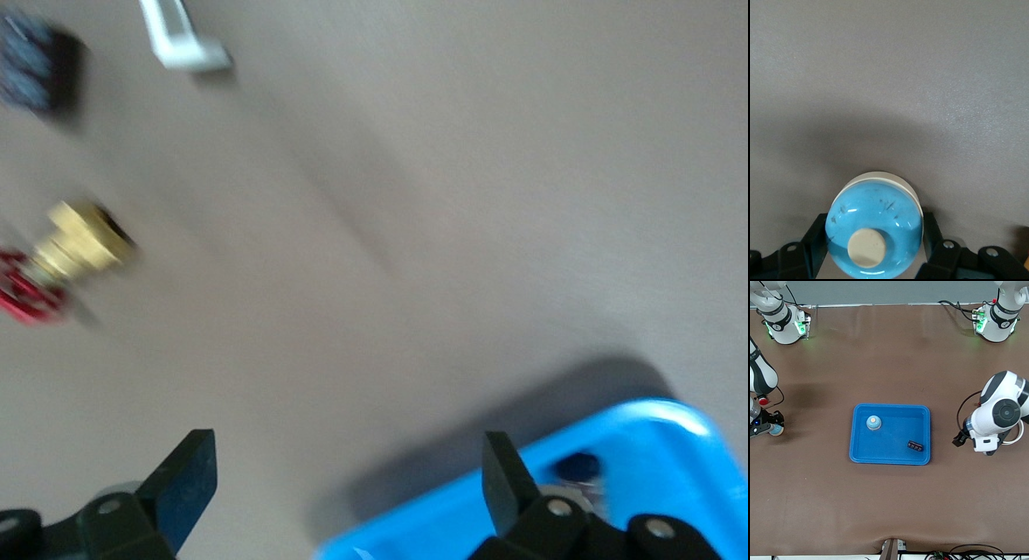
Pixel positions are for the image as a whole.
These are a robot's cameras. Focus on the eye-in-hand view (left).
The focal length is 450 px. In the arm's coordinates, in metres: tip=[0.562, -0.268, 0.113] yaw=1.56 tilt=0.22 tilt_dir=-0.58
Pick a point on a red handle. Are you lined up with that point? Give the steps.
Red handle: pixel (31, 294)
Where the gripper would land: (383, 334)
Gap right in the image: about -0.207 m
Gap up in the image: about 0.030 m
Image right, in the arm's axes = (cos(yaw), sin(yaw)) = (cos(1.56), sin(1.56)) = (0.011, 1.000)
Image up, in the arm's axes = (-sin(yaw), cos(yaw)) = (-1.000, 0.011)
Move = gap right * image right + gap up * image up = -0.207 * (0.011, 1.000) + 0.030 * (-1.000, 0.011) = (-0.032, -0.207) m
Target = tip + move = (0.562, -0.268) + (-0.032, -0.207) = (0.530, -0.475) m
Length of the move = sqrt((-0.032)^2 + (-0.207)^2) = 0.209 m
Lined up (within 0.02 m)? 0.209 >= 0.02, so no
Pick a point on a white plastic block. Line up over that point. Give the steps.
White plastic block: pixel (182, 35)
Where the gripper would land: (383, 334)
Gap right in the image: about -0.100 m
Gap up in the image: about 0.166 m
Image right, in the arm's axes = (cos(yaw), sin(yaw)) = (cos(1.56), sin(1.56)) = (0.011, 1.000)
Image up, in the arm's axes = (-sin(yaw), cos(yaw)) = (-1.000, 0.011)
Move = gap right * image right + gap up * image up = -0.100 * (0.011, 1.000) + 0.166 * (-1.000, 0.011) = (-0.167, -0.098) m
Target = tip + move = (0.562, -0.268) + (-0.167, -0.098) = (0.395, -0.366) m
Length of the move = sqrt((-0.167)^2 + (-0.098)^2) = 0.194 m
Lined up before the move (within 0.02 m)? 0.194 >= 0.02, so no
